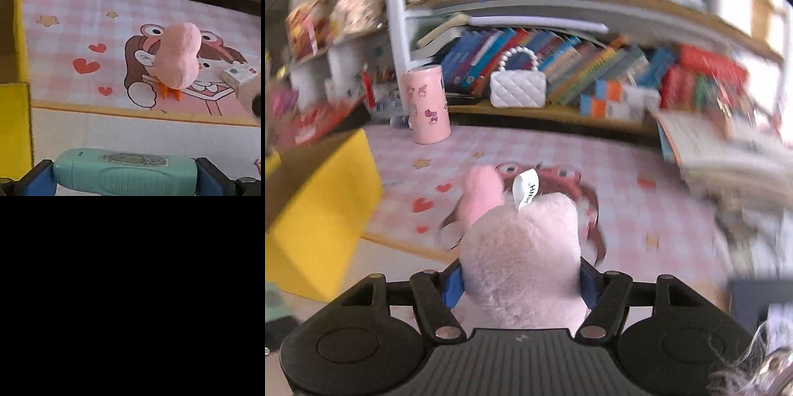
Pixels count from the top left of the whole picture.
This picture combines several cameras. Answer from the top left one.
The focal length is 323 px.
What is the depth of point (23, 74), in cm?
18.6
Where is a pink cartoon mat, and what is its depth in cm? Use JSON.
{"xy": [108, 31], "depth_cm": 48.5}
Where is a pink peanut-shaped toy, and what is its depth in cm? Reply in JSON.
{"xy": [179, 61], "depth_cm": 35.6}
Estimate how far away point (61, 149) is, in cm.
29.5
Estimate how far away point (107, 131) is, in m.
0.324
